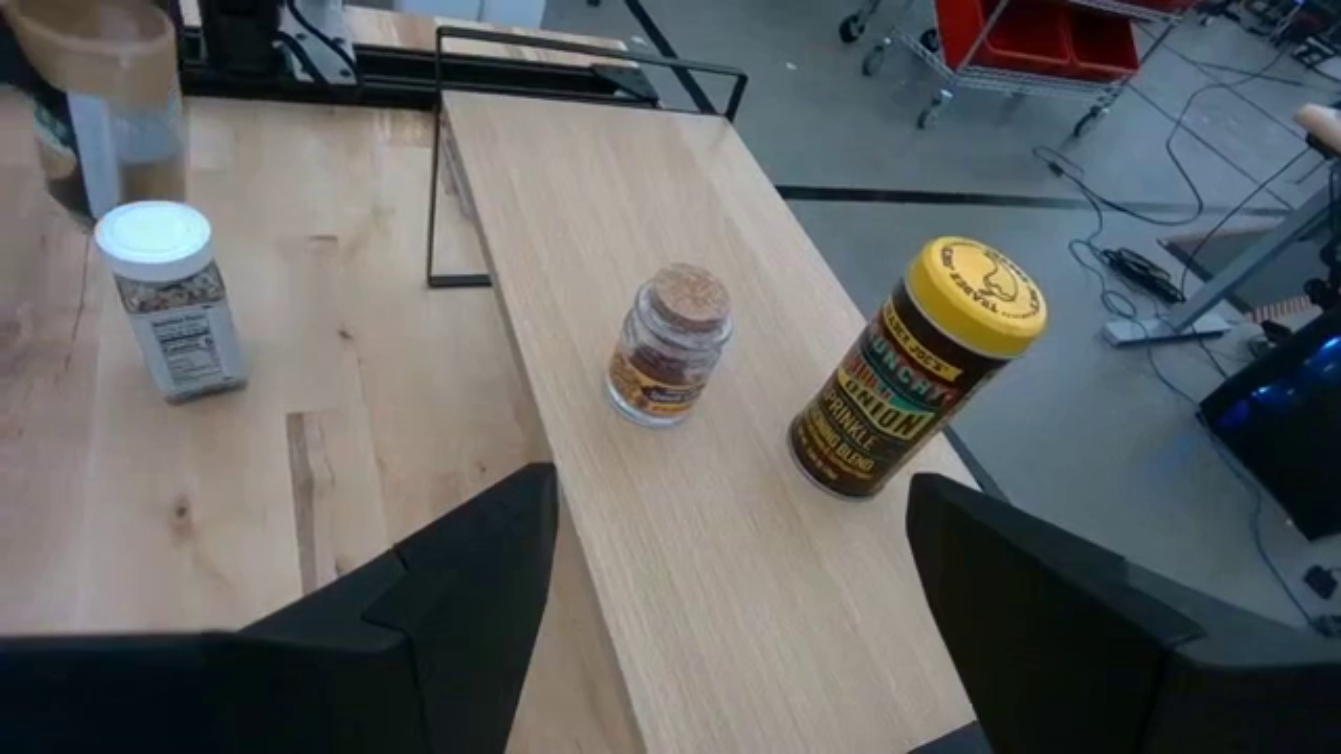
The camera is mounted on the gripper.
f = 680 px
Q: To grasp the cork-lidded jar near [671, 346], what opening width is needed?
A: Approximately 3.9 centimeters
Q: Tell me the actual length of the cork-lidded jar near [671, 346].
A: Approximately 6.8 centimeters
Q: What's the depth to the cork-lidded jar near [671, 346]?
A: Approximately 25.4 centimeters
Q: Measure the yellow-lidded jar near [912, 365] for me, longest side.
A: Approximately 11.4 centimeters
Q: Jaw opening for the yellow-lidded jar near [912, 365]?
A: Approximately 4.4 centimeters
